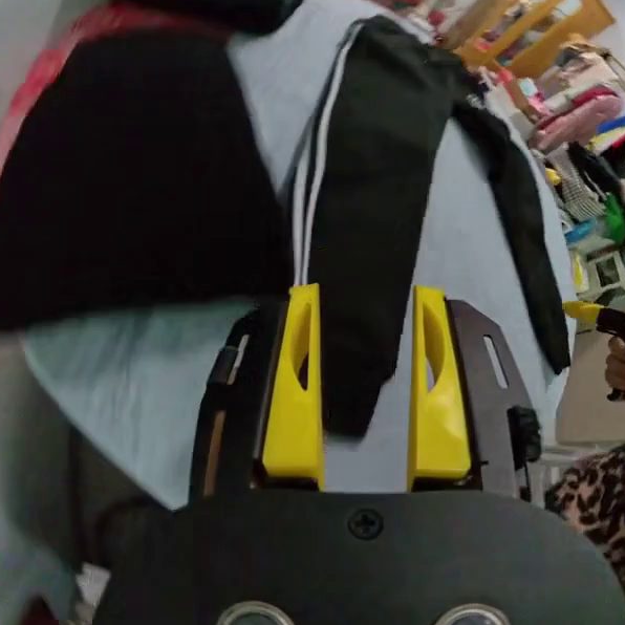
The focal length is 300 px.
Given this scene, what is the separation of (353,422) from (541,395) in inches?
20.43

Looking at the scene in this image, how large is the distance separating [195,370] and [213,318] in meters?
0.06

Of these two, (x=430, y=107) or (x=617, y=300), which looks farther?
(x=617, y=300)

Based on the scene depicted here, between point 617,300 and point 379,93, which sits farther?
point 617,300

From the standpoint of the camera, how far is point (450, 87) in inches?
26.03

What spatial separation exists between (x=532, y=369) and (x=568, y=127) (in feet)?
8.65

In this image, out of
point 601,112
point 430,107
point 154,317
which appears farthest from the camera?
point 601,112

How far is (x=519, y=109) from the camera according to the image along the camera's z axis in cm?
186.2

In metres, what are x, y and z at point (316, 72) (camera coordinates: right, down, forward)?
(-0.013, -0.471, 0.474)

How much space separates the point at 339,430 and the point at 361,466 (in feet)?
0.20

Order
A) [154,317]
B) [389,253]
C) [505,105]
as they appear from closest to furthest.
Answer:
[154,317] < [389,253] < [505,105]

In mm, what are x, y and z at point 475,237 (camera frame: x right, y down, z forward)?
(335, -155, 541)

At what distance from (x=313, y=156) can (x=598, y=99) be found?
2.87 m

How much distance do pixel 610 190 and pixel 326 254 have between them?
7.296ft

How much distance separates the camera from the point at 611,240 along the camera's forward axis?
143.0 centimetres

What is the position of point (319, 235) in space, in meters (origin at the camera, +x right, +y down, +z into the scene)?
(0.008, -0.101, 0.386)

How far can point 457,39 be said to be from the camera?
2266 mm

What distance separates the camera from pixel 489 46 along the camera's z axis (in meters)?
2.15

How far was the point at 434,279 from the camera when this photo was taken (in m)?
0.46

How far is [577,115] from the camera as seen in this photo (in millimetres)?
1477

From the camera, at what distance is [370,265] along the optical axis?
15.97 inches

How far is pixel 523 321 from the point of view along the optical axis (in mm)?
556

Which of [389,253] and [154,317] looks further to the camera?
[389,253]
